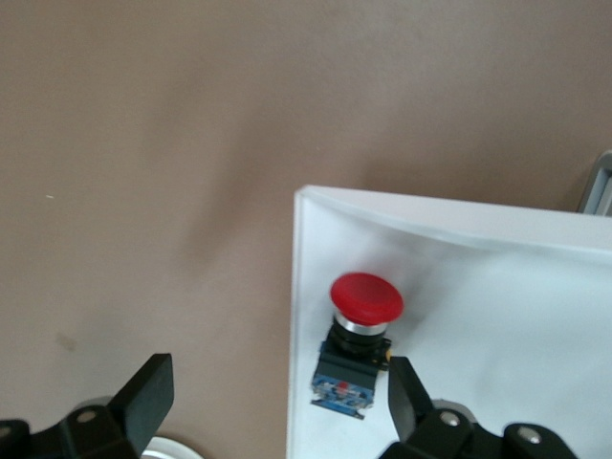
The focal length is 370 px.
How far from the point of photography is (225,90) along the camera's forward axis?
1.101 feet

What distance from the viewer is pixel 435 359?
0.217m

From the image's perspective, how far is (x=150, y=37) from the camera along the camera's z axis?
334mm

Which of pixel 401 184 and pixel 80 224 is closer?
pixel 401 184

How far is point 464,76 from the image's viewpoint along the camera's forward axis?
0.290 meters

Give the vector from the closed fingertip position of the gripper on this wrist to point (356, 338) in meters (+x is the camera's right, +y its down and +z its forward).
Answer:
(0.037, 0.000, 0.039)

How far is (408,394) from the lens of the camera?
0.388 feet

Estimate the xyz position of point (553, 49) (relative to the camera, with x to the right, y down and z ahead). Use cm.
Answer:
(18.1, -13.4, 27.1)

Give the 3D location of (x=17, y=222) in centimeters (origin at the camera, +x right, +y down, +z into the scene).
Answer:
(-35.5, -1.1, 44.8)

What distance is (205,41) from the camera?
324mm

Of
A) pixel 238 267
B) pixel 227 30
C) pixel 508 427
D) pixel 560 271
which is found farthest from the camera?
pixel 238 267

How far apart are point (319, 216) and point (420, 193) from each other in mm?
161

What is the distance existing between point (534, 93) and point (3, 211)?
0.576 metres

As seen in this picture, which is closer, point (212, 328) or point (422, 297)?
point (422, 297)

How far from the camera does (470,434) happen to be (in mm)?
100

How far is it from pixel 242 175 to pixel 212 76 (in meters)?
0.093

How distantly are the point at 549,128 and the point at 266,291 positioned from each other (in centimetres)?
29.9

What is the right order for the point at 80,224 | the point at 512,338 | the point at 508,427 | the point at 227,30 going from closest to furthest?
the point at 508,427 → the point at 512,338 → the point at 227,30 → the point at 80,224

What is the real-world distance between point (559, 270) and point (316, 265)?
0.121 m

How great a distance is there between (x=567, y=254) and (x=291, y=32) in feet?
0.861

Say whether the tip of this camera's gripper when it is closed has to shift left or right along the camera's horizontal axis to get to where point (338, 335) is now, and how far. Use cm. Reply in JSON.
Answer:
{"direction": "right", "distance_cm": 2.8}

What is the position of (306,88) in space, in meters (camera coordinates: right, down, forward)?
(-0.002, -0.123, 0.319)

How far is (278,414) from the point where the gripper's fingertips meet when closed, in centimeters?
34.1

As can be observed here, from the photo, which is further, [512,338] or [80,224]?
[80,224]

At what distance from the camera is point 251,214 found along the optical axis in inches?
14.69

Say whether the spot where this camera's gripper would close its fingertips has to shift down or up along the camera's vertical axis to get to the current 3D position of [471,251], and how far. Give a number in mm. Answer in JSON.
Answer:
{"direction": "up", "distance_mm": 50}

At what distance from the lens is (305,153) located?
0.339 meters
